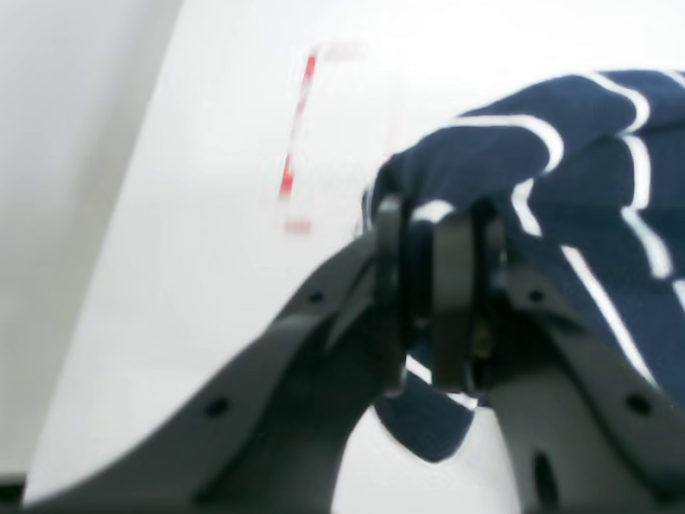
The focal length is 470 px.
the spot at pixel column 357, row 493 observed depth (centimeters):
27
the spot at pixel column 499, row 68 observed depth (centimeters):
32
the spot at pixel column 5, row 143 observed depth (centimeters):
49
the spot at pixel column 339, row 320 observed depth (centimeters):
8
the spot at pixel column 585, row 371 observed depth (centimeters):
6
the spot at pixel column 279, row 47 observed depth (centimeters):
40
